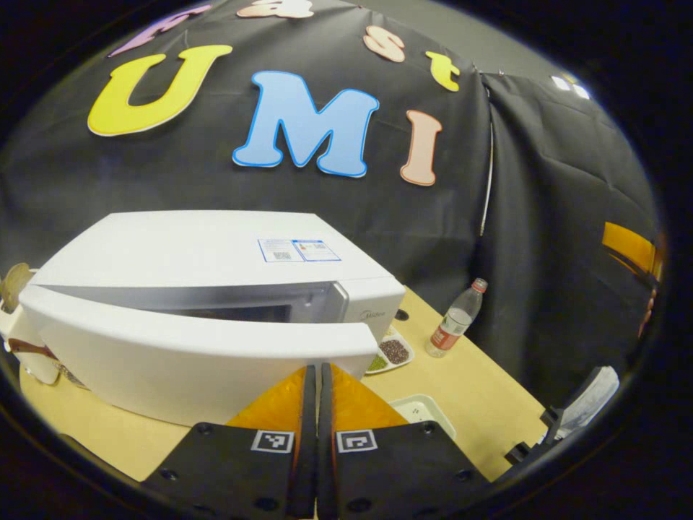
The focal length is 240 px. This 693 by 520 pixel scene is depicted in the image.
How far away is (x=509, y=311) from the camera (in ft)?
2.471

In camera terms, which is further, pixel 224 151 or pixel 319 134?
pixel 319 134

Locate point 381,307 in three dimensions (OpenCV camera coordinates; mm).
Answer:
(38, 57, 241)

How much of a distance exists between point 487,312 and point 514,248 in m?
0.322

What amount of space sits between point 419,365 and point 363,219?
47.8cm

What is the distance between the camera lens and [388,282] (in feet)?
0.818

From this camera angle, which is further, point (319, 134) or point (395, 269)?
point (395, 269)

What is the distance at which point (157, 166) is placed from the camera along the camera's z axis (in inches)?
13.30

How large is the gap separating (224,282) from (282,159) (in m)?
0.435

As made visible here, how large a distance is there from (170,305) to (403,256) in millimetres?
737

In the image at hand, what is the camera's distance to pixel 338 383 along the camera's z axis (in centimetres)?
11.0

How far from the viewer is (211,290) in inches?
6.64

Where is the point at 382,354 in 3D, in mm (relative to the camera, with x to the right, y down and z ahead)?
(88, 243, 484)

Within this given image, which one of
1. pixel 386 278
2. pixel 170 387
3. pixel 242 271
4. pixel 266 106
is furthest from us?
pixel 266 106

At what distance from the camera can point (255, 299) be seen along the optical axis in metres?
0.195

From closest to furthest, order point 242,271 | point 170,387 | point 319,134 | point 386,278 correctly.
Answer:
point 170,387, point 242,271, point 386,278, point 319,134

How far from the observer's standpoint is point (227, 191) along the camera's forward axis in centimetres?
46.1

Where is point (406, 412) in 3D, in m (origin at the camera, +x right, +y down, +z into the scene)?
(0.126, 0.329, 0.344)

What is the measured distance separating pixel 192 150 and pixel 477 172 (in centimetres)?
101.0

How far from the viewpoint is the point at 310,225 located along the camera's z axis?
38.5 centimetres

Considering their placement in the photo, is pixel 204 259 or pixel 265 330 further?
pixel 204 259

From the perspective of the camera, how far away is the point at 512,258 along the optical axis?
736 mm

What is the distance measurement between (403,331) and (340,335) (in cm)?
51.0
